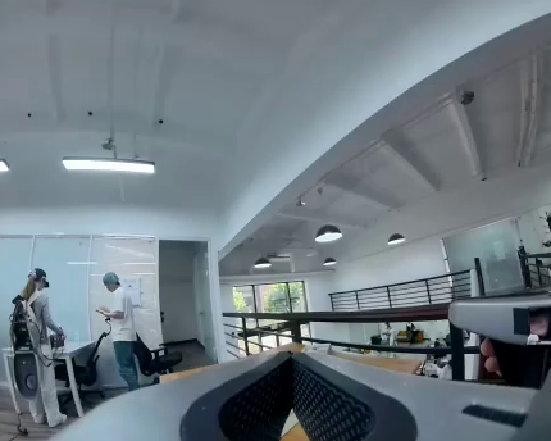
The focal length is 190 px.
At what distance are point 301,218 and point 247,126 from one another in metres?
3.113

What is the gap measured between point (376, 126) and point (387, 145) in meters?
2.668

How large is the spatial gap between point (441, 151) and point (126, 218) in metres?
6.382

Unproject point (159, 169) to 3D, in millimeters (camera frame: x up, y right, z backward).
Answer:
(963, -2069, -3280)

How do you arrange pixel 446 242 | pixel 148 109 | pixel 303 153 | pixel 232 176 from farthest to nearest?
pixel 446 242 → pixel 232 176 → pixel 148 109 → pixel 303 153

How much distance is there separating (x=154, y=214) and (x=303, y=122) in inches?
112.92

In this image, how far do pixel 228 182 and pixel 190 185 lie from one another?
34.67 inches

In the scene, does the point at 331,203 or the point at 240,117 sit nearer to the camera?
the point at 240,117

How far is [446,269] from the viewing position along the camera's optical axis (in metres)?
4.553

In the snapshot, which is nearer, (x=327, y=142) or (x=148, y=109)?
(x=327, y=142)

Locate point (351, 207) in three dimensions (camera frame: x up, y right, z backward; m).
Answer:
(0.441, 2.209, -5.446)

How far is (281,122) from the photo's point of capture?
214.3cm

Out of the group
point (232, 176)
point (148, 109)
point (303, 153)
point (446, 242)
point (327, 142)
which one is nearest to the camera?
point (327, 142)

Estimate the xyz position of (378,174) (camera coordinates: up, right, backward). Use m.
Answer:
(1.135, 2.368, -4.201)

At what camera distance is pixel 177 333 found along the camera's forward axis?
487.4 cm

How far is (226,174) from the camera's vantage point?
11.937 feet

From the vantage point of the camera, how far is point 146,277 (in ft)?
8.932

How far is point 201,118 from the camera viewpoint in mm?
2708

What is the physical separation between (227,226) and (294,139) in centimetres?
191.0

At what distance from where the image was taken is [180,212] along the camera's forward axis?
11.294 ft

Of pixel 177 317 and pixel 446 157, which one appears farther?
pixel 177 317

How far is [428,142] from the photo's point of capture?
327.5cm

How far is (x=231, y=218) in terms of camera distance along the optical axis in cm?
313.5
